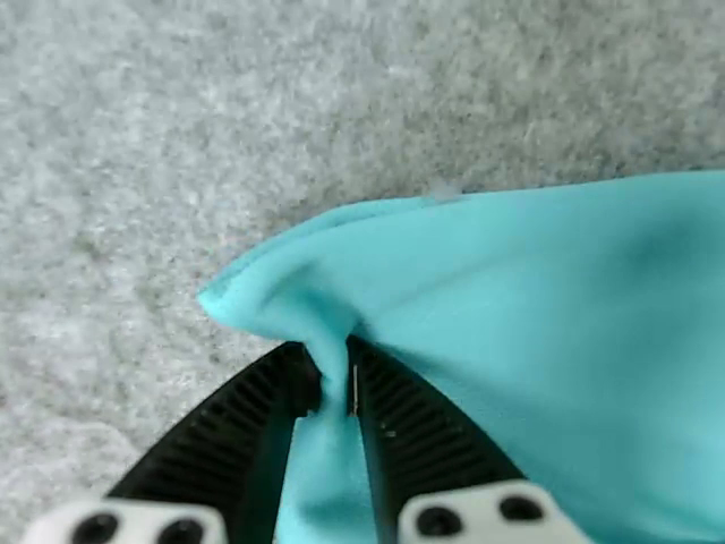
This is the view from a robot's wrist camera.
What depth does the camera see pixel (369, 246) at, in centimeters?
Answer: 11.9cm from the camera.
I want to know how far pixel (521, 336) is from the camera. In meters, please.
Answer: Roughly 0.131m from the viewpoint.
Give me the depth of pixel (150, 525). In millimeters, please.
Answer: That's 73mm.
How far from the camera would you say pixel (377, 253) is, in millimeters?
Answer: Its depth is about 119mm.
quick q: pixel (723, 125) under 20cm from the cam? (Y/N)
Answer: Y.
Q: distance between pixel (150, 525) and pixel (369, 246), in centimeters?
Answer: approx 6.9cm
